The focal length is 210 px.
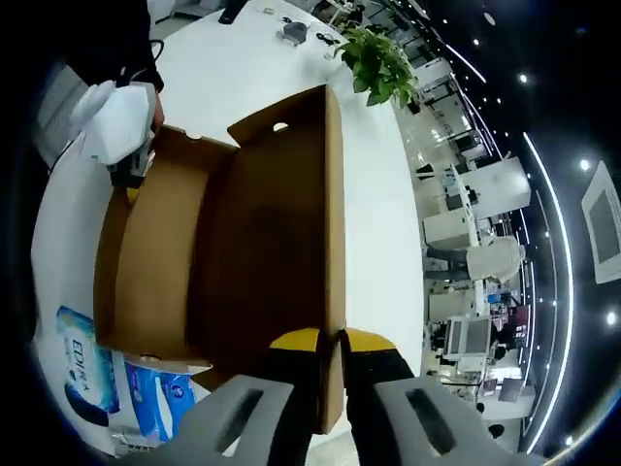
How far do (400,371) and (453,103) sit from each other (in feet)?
24.884

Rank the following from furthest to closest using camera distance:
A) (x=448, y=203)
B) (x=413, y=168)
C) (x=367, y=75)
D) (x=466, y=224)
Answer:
1. (x=448, y=203)
2. (x=413, y=168)
3. (x=466, y=224)
4. (x=367, y=75)

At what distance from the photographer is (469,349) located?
1.565 meters

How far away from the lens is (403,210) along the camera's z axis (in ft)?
2.560

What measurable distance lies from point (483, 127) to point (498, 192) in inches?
89.41

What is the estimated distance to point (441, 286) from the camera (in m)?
2.611

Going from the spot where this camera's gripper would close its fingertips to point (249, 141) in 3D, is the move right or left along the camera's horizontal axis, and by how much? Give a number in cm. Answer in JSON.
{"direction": "left", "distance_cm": 11.3}

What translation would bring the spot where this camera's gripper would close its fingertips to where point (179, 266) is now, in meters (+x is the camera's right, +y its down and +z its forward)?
(-0.222, -0.013, 0.109)

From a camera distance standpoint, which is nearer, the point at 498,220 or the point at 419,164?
the point at 419,164

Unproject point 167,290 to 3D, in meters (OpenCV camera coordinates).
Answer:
(-0.221, 0.075, 0.215)

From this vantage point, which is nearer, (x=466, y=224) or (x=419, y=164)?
(x=466, y=224)

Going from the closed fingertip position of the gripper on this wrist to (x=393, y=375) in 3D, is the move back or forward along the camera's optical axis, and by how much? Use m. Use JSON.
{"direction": "back", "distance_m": 0.065}

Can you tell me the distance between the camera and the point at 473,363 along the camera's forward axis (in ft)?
8.976

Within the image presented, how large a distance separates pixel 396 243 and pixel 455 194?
13.435 feet

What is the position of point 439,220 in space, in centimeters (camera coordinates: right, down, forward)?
(177.1, -25.5, 284.8)

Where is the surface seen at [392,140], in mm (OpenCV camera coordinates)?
(335, -486, 908)

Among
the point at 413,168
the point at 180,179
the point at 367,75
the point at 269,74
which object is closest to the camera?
the point at 180,179

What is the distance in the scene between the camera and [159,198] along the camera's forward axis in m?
0.225

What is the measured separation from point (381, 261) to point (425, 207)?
311.6cm

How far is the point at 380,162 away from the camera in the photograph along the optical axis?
2.445 feet

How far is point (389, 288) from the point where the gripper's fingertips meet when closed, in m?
0.514

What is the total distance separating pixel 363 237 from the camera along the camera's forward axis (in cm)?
55.5

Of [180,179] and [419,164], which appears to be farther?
[419,164]

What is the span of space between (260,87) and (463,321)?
99.36 inches

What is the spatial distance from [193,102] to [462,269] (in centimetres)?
274.6

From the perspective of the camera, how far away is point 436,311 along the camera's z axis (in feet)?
8.074

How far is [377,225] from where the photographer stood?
620 millimetres
